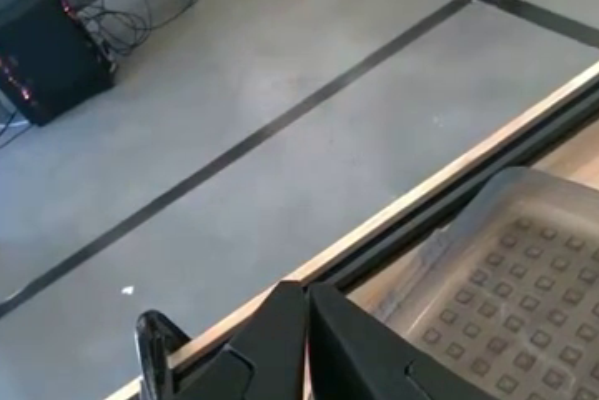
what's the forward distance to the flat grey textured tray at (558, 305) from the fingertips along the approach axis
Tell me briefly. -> Looks like 7.3in.
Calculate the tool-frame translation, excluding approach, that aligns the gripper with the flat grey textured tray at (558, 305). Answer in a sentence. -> Go 6.5in right and 4.0in down.
